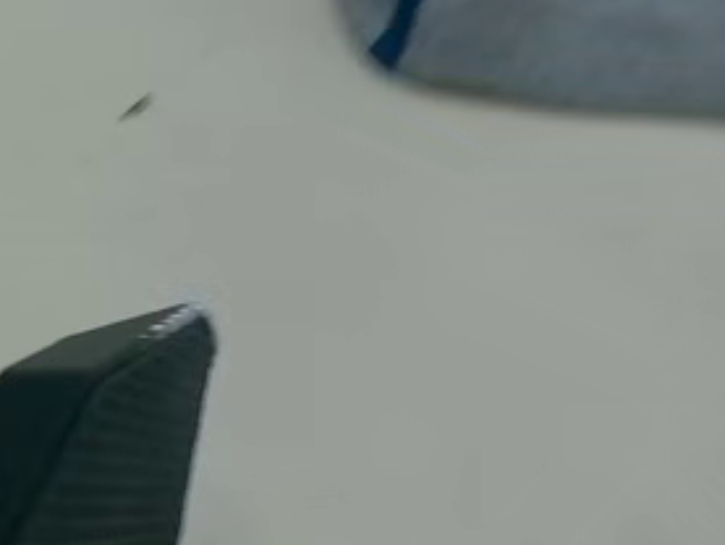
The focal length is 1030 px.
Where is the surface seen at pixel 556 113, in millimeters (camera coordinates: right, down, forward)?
(46, -38, 240)

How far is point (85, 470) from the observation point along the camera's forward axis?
73 mm

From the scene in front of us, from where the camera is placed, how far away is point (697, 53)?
0.257 metres

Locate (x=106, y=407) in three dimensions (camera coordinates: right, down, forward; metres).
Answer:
(-0.018, 0.010, 0.077)

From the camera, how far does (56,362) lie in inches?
3.21

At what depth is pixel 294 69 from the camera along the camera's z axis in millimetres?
232

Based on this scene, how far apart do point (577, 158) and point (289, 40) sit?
7.1 centimetres

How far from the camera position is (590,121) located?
240 millimetres

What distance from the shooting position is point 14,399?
7.6 centimetres

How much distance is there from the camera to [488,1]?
9.26 inches

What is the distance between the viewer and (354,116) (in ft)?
0.743

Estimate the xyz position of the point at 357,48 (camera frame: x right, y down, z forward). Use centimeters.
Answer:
(-0.1, -5.2, 23.9)

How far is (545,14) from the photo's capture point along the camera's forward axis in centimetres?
24.9
